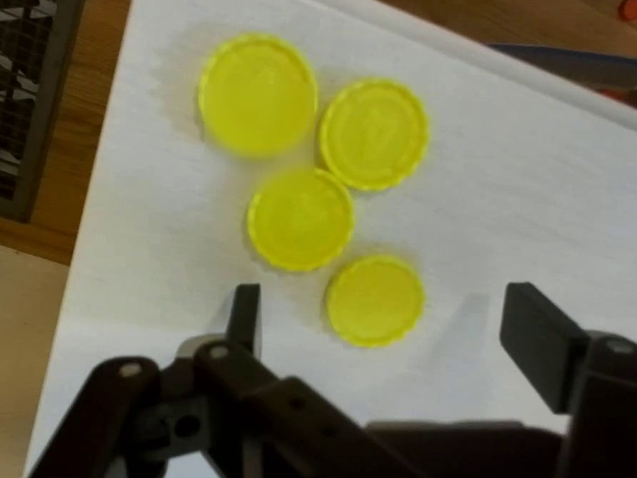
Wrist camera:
Question: what is distance of the white table at (x=543, y=218) to the camera
Roughly is fine.
Answer: About 17cm.

Question: Which has the larger distance to the camera, the point at (x=113, y=257) or the point at (x=543, y=247)?
Answer: Looks like the point at (x=543, y=247).

Question: Need depth of the point at (x=459, y=116) from the camera. Roughly is fine.
Answer: About 16cm.

Question: From where this photo was taken, how far away is the point at (x=325, y=125)? Roughly is fine.
Answer: About 14cm from the camera.

Question: What's the range from the camera to the point at (x=347, y=247)? Roughly is fine.
Answer: Looks like 16cm.

Question: I want to know how far the point at (x=360, y=126) is from the camera. Roughly is fine.
Answer: The camera is 15cm from the point at (x=360, y=126).

Question: does the point at (x=490, y=258) sit further than 41cm away from the lens
Answer: No

